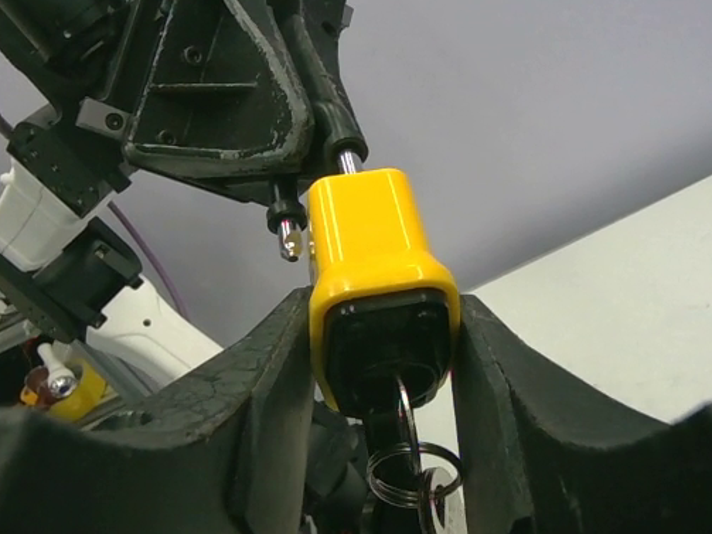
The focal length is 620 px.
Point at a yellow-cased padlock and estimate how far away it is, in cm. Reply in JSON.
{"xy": [385, 293], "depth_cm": 11.9}
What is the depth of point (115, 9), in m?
0.26
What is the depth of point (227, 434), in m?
0.07
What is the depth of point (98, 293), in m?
0.52
